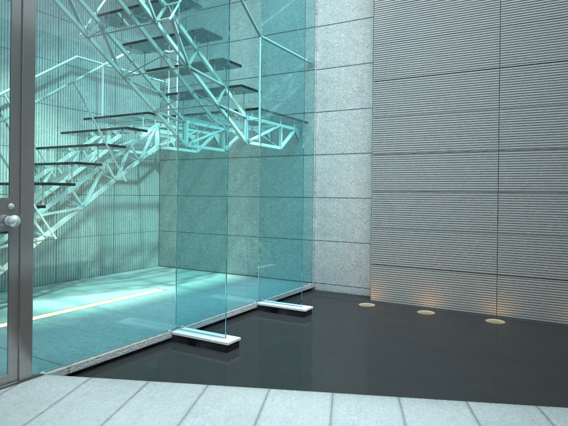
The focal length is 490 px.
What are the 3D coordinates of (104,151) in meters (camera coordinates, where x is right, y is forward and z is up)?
(-0.93, 2.54, 0.23)

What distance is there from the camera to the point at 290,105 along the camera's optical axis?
146 inches

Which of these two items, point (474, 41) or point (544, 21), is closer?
point (544, 21)

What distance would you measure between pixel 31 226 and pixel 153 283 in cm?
85

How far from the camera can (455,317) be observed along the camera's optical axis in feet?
11.9

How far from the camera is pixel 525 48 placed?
11.8ft

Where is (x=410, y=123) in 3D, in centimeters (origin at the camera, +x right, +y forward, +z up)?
(103, 402, 59)

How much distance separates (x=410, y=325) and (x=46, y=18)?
2843 millimetres

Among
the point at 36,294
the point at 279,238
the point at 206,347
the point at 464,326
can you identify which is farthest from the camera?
the point at 279,238

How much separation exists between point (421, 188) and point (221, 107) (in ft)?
6.28

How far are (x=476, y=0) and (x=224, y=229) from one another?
8.71 ft

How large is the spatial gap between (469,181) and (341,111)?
1.34m

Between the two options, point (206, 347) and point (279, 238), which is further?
point (279, 238)

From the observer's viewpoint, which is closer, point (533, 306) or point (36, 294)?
point (36, 294)

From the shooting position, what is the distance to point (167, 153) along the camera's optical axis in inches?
116

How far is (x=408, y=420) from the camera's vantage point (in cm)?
182

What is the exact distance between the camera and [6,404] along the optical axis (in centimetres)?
192

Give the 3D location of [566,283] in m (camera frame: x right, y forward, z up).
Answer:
(1.99, 3.47, -0.62)

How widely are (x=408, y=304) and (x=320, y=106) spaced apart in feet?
6.42

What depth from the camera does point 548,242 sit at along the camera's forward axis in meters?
3.53

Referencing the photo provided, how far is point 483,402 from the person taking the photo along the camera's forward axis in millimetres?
1987

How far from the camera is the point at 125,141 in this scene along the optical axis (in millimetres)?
2658

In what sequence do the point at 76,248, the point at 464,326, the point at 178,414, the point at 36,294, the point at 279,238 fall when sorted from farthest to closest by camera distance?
1. the point at 279,238
2. the point at 464,326
3. the point at 76,248
4. the point at 36,294
5. the point at 178,414
